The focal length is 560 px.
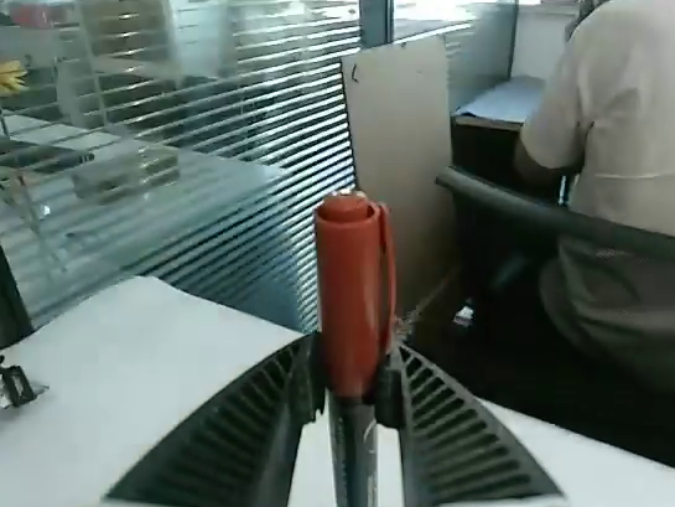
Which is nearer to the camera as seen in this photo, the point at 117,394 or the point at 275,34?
the point at 117,394

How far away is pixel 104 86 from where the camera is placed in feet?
2.377

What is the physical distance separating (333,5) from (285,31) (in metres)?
0.149

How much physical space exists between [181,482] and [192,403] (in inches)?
20.29

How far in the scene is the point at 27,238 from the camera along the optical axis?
683 mm

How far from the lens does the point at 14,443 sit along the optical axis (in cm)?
53.6

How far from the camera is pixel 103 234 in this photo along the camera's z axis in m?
0.752

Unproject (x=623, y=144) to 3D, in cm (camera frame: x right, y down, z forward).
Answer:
(39.0, -14.9, 74.6)

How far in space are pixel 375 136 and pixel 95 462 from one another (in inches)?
30.80

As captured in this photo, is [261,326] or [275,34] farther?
[275,34]

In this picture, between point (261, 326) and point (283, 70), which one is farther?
point (283, 70)

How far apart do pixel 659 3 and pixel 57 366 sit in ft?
2.808

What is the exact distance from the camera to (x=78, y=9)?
67.7cm

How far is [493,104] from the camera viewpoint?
159.9cm

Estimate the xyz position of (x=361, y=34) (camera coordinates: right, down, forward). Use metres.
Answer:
(0.048, -0.443, 1.141)

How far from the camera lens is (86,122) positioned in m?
0.707

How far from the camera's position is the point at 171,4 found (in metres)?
0.779

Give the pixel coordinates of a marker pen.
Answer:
[353, 279]
